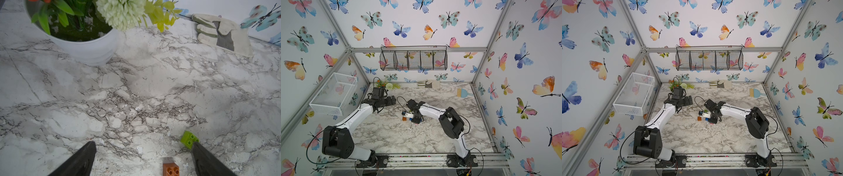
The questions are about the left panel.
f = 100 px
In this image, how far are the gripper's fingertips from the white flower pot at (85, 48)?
It measures 5.8 inches.

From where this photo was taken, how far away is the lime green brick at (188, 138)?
I'd say 9.5 inches.

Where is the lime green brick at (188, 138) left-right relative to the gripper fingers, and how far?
It's 4.5 inches right.

